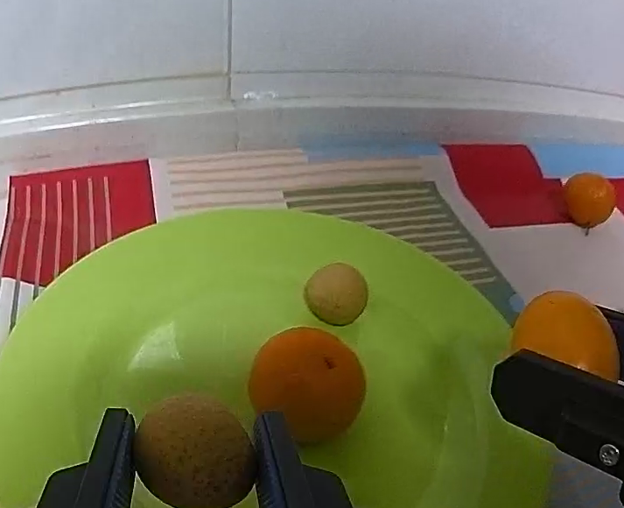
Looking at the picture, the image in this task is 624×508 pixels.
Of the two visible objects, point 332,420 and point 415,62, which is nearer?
point 332,420

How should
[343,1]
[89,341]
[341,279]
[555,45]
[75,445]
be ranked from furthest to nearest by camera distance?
[555,45] → [343,1] → [341,279] → [89,341] → [75,445]

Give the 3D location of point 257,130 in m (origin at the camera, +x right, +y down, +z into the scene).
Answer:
(-0.034, -0.081, 0.347)

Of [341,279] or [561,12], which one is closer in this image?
[341,279]

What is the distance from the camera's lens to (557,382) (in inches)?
4.51

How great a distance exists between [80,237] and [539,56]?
0.379m

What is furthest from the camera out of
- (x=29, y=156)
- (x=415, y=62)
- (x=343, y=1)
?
(x=415, y=62)

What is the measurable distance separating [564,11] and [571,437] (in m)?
0.393

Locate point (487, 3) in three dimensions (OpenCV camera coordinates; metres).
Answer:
(0.139, -0.184, 0.358)

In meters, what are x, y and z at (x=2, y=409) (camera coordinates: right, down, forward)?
(-0.111, 0.057, 0.166)

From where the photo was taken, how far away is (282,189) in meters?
0.330

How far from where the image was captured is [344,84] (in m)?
0.364

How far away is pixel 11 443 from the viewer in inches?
6.19

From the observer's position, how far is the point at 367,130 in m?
0.373

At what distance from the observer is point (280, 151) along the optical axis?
1.163 feet

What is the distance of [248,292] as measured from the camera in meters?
0.251

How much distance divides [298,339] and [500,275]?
0.162m

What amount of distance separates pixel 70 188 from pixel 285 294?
0.487ft

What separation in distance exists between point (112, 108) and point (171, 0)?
0.259ft

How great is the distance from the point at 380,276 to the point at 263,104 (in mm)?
149

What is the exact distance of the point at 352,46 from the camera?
0.349 meters

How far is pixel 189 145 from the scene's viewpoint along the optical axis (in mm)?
336
